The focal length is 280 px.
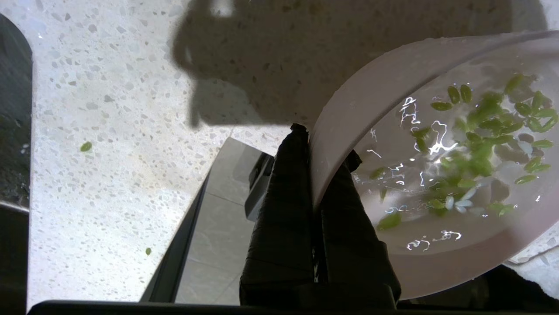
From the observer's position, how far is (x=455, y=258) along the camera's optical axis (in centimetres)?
17.0

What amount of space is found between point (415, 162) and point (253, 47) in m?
0.108

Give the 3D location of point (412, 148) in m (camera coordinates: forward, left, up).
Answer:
(0.154, -0.072, 0.006)

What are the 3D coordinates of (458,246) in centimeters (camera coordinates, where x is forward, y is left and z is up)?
(17.1, -10.9, -5.2)

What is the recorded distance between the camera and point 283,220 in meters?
0.086

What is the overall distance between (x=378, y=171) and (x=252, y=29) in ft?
0.336

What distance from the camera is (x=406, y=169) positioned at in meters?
0.159

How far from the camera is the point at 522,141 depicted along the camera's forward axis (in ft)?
0.462

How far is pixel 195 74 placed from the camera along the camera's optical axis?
0.160m

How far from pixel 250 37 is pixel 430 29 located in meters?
0.098

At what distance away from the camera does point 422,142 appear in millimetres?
151

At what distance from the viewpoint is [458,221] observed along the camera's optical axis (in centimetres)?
16.6

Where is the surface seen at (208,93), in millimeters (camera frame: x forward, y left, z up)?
(168, 42, 40)

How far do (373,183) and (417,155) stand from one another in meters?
0.028

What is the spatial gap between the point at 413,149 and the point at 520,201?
66mm

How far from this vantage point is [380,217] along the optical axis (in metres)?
0.169

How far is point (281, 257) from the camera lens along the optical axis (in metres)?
0.075
